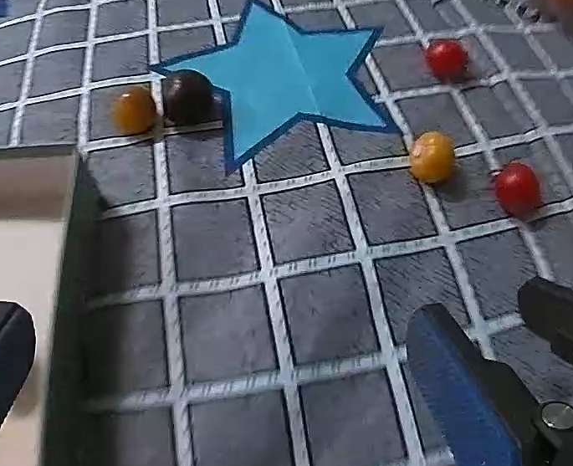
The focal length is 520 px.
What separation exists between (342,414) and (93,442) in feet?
0.293

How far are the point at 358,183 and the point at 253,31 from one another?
0.122 metres

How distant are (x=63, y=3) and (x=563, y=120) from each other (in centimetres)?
32.7

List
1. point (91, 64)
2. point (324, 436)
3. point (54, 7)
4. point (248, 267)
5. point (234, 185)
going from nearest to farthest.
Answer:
point (324, 436), point (248, 267), point (234, 185), point (91, 64), point (54, 7)

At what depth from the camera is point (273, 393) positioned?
180 mm

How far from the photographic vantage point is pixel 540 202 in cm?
22.4

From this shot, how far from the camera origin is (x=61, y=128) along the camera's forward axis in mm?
245

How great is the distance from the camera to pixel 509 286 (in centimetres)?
20.4

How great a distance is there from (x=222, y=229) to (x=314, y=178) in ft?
0.156

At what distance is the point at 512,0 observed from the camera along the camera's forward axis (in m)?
0.312

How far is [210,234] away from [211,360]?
5.5 cm

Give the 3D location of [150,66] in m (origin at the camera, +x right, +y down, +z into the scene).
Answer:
(-0.075, -0.092, 0.269)

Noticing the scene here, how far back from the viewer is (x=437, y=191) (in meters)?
0.228

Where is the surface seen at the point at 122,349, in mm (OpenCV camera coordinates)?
(-61, 45, 186)

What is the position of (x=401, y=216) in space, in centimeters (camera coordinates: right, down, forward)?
(5.0, -0.6, 22.1)

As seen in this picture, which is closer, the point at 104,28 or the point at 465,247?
the point at 465,247

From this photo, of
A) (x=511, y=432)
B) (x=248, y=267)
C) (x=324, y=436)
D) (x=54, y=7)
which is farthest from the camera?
(x=54, y=7)

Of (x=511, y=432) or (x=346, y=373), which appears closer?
(x=511, y=432)

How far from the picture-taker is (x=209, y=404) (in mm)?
176

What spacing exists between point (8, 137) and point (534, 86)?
0.294m

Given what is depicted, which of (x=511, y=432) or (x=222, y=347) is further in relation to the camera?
(x=222, y=347)

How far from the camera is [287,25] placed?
28.9 centimetres

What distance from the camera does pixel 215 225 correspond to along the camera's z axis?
21.7 cm
